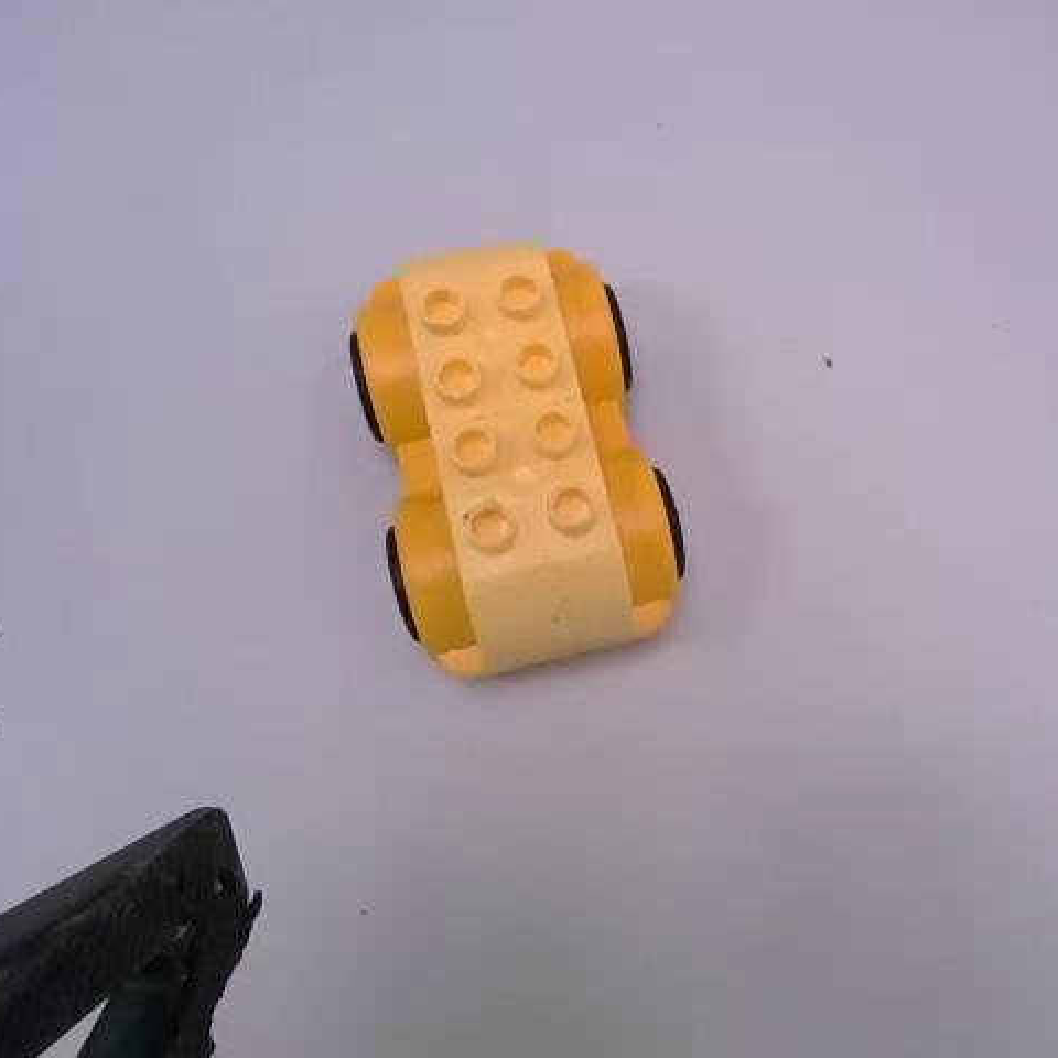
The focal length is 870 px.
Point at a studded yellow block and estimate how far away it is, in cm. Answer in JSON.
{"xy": [536, 552], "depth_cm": 16.6}
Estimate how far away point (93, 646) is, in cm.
19.1
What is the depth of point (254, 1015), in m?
0.17
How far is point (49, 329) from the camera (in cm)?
21.0
